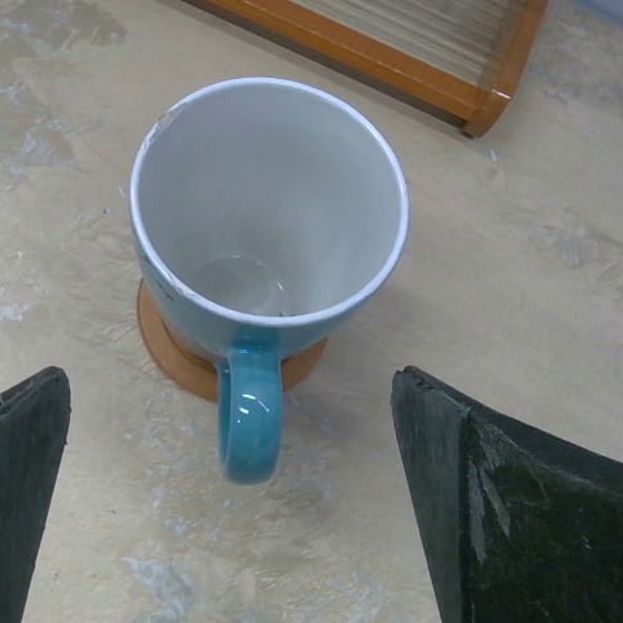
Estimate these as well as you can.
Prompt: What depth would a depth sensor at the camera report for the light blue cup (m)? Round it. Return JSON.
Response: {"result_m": 0.22}

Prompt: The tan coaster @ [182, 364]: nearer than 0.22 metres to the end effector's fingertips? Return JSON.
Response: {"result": true}

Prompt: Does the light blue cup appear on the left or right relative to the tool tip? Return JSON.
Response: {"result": "right"}

